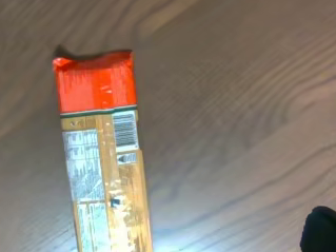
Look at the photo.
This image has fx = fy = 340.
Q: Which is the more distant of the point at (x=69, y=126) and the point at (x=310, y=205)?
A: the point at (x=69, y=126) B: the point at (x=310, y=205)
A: B
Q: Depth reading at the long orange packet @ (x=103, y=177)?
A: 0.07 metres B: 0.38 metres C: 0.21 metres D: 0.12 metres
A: B
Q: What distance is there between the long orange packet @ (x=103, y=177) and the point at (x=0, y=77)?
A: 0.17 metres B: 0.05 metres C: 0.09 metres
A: A
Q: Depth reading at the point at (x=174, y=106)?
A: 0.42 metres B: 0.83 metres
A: A
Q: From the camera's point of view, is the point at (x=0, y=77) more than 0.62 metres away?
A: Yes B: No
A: B
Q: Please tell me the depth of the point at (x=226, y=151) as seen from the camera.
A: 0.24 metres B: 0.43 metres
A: B
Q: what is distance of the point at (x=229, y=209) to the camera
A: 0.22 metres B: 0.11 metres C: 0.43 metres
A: C
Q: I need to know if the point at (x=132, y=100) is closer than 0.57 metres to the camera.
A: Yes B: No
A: A
